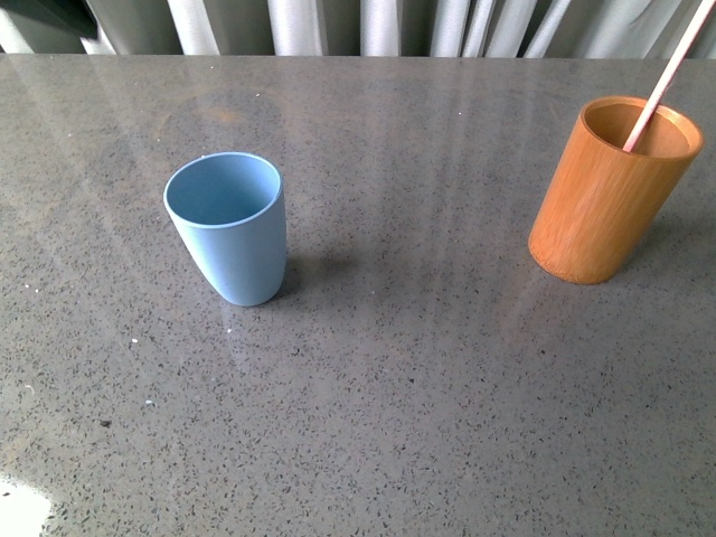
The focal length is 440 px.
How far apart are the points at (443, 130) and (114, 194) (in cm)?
38.0
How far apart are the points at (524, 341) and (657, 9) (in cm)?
57.1
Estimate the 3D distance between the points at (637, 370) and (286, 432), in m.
0.268
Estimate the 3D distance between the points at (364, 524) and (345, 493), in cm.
2.0
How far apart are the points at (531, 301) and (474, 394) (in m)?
0.106
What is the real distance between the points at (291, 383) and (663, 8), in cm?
71.4
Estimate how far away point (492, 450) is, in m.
0.294
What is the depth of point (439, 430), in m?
0.302
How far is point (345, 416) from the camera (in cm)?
30.5
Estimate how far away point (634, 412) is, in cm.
31.5
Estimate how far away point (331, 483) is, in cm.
27.9
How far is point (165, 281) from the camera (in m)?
0.384
